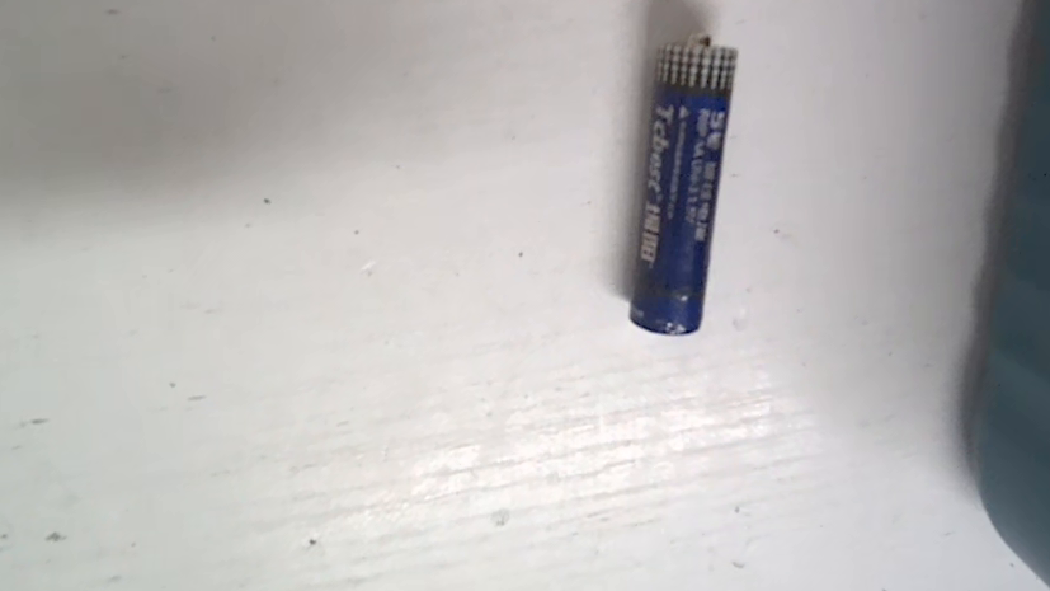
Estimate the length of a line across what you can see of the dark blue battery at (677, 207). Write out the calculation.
True size ≈ 4.8 cm
Edges: (662, 333), (699, 36)
Size in pixels = √((699 − 662)² + (333 − 36)²) = 299 px
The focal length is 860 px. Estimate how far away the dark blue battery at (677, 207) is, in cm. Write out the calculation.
Distance from the camera = focal length × true size / size in pixels = 860 × 4.8 / 299 = 13.8 cm
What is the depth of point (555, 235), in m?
0.154
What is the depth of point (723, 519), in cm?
18.3
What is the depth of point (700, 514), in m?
0.181
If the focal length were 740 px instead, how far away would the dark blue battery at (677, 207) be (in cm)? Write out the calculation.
Distance from the camera = focal length × true size / size in pixels = 740 × 4.8 / 299 = 11.9 cm
